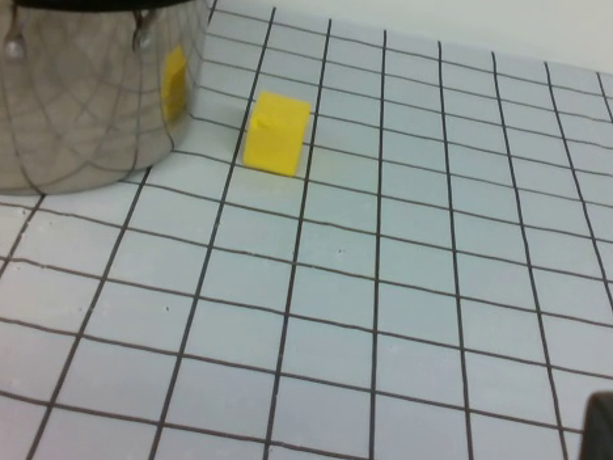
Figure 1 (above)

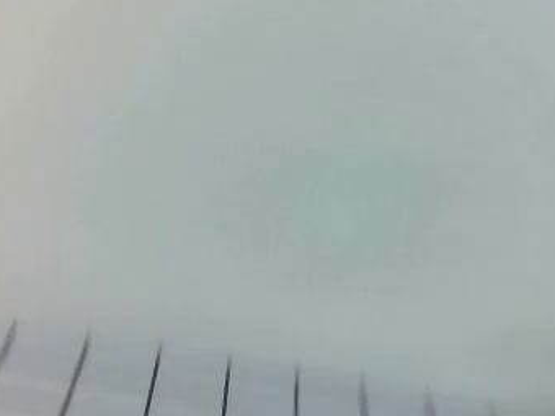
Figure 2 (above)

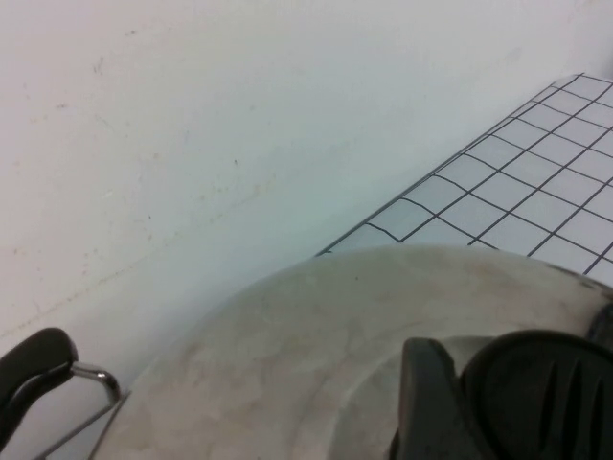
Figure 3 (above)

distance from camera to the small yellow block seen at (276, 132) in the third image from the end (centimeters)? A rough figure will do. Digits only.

57

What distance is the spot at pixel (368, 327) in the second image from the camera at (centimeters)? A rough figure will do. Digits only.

73

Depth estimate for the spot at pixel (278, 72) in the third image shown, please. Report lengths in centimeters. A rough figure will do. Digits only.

40

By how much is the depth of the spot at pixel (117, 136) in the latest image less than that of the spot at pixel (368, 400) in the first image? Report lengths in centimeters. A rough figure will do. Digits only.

12

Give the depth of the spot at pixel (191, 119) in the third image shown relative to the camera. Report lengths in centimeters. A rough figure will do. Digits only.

36

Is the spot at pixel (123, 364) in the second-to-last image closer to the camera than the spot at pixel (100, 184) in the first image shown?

No

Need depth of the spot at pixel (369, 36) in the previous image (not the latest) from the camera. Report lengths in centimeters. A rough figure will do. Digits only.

65

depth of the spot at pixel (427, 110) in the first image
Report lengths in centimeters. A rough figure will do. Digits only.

70

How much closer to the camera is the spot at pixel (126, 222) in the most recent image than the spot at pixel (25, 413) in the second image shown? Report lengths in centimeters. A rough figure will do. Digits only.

28

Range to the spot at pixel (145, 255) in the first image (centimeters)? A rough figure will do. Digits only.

50

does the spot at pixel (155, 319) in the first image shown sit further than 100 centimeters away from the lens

No

